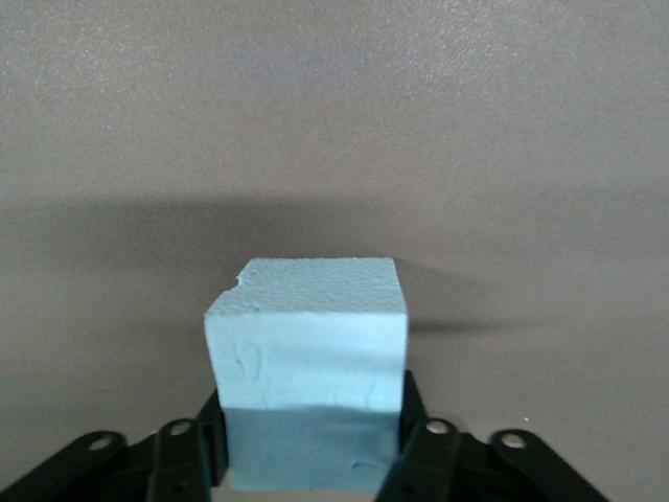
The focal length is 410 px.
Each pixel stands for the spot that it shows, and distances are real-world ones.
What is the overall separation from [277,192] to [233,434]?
8.9 centimetres

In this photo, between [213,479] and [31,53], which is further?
[31,53]

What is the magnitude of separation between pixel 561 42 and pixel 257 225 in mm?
134

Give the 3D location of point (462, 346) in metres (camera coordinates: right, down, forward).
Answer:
(0.056, 0.042, 0.181)

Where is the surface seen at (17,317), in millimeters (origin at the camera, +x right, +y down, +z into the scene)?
(-144, 29, 180)

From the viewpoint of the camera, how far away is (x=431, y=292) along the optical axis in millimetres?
174

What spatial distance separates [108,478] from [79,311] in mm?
101

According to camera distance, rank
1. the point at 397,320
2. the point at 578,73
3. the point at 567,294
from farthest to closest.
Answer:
the point at 567,294 → the point at 578,73 → the point at 397,320

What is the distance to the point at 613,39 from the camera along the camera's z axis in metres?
0.145

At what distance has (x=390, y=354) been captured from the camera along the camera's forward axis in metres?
0.113

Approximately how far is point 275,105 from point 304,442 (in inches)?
4.68

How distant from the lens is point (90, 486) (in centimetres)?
9.7

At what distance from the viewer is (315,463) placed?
125mm

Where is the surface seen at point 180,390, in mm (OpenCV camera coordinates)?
(-74, 65, 190)

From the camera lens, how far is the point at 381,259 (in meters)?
0.167

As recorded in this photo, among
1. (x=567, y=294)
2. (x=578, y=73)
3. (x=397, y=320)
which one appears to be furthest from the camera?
(x=567, y=294)

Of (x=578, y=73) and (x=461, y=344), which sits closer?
(x=578, y=73)

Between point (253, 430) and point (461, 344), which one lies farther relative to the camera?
point (461, 344)

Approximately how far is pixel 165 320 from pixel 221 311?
7.9 centimetres

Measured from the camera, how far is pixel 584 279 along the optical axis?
6.75 inches

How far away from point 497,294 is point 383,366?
0.083 m

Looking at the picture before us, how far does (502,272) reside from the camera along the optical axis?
17.1cm

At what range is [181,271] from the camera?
173 millimetres
